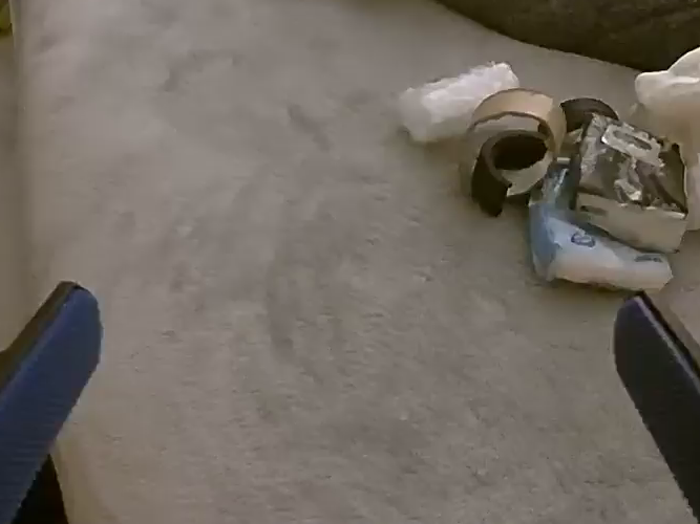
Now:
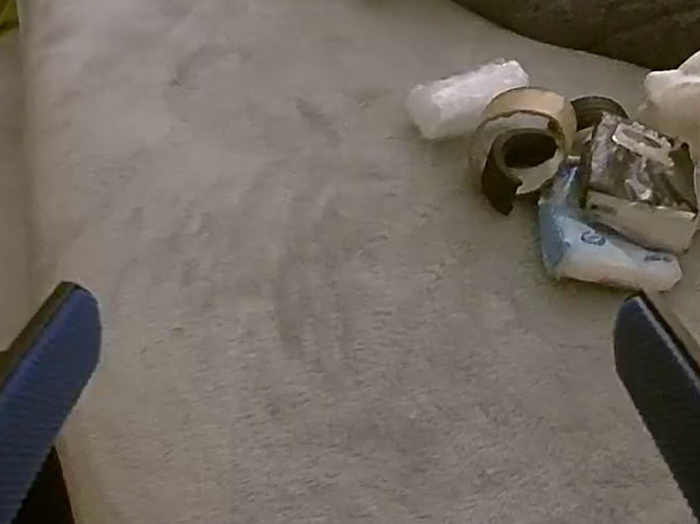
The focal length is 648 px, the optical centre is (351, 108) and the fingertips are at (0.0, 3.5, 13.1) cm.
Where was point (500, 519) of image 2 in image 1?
[491, 519]
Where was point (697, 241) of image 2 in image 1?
[687, 241]
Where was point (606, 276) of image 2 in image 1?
[596, 276]
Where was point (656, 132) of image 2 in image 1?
[646, 133]
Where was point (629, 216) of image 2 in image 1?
[619, 217]
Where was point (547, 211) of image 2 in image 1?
[537, 212]
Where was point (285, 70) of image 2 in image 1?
[276, 74]
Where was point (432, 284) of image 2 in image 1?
[423, 286]
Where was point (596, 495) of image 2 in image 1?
[587, 494]
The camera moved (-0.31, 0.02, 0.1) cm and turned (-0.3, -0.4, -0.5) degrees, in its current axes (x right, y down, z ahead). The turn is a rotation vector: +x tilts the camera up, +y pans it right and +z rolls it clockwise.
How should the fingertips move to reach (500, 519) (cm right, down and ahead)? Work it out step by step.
Same point in image 1: (491, 519)
Lens distortion: too large to triangulate
Depth ≈ 16.7 cm
Right of the camera ≈ 4.6 cm
Down from the camera ≈ 12.7 cm
From the fingertips = (right, down, depth) − fingertips = (4.6, 12.7, 16.7) − (0.0, 3.5, 13.1) = (4.6, 9.2, 3.6) cm
Would the fingertips close on that exact spot? no
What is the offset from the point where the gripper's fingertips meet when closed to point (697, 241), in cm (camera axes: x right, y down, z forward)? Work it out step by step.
Same point in image 1: (687, 241)
Lens distortion: too large to triangulate
Depth ≈ 26.8 cm
Right of the camera ≈ 16.2 cm
Down from the camera ≈ 6.3 cm
From the fingertips = (right, down, depth) − fingertips = (16.2, 6.3, 26.8) − (0.0, 3.5, 13.1) = (16.2, 2.8, 13.7) cm
Would the fingertips close on that exact spot? no
